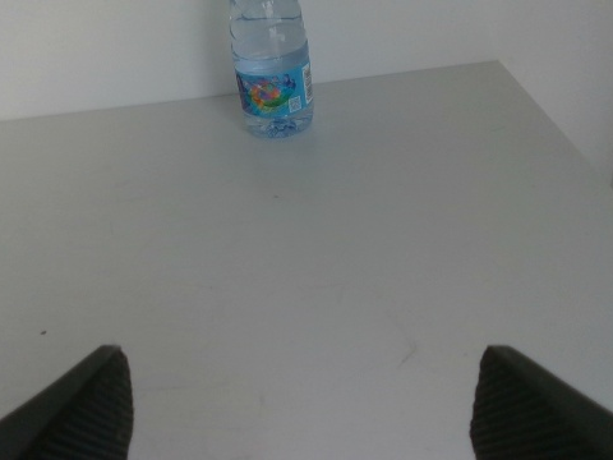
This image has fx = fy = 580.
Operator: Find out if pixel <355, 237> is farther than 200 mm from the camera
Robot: Yes
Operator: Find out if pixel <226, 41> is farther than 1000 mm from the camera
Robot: No
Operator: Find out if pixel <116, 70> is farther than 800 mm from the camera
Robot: No
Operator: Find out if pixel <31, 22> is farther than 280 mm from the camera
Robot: Yes
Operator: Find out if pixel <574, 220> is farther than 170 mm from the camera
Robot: Yes
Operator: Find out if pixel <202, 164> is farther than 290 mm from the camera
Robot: Yes
